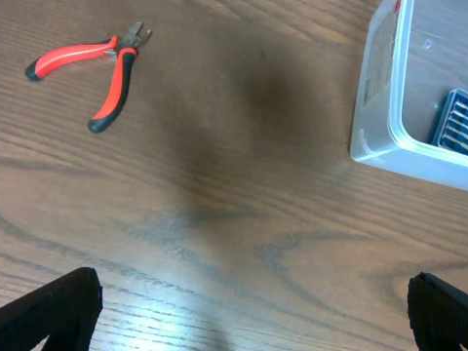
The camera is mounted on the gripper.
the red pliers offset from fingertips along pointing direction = 241 millimeters
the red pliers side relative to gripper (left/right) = Left
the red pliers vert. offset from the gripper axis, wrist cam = 54 millimeters up
